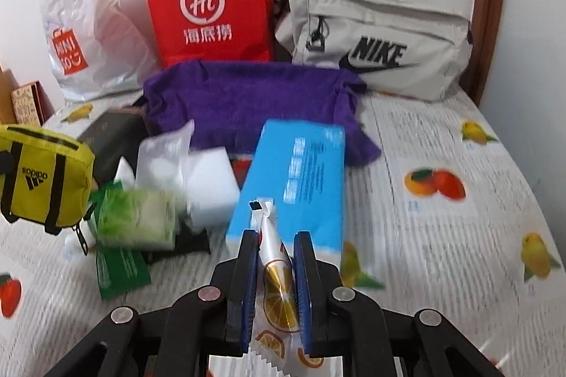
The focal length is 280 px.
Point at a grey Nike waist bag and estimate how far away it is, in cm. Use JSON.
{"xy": [407, 48], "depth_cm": 40.6}
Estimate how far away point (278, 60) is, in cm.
55.4
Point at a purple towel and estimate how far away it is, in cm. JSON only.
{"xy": [230, 99], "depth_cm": 45.3}
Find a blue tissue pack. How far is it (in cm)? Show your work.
Pixel: (297, 168)
Edge pixels: (243, 186), (343, 188)
Size in the image = √((343 - 243)² + (188 - 186)²) = 100 px
Physical size ≈ 8.5 cm
Distance from the camera = focal length × physical size / size in the image = 280 × 8.5 / 100 = 23.8 cm
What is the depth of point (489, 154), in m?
0.340
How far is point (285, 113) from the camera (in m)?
0.413
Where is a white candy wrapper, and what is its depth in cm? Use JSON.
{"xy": [276, 336], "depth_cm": 8.8}
